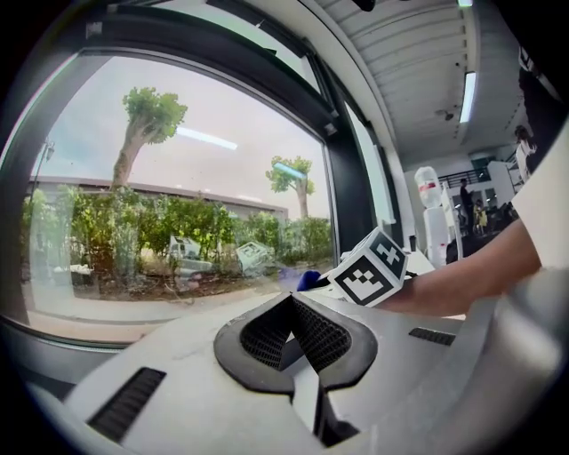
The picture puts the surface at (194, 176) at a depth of 21 cm.
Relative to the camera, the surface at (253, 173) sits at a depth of 29 cm.
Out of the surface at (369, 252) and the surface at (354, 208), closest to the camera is the surface at (369, 252).
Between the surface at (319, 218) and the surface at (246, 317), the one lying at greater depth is the surface at (319, 218).
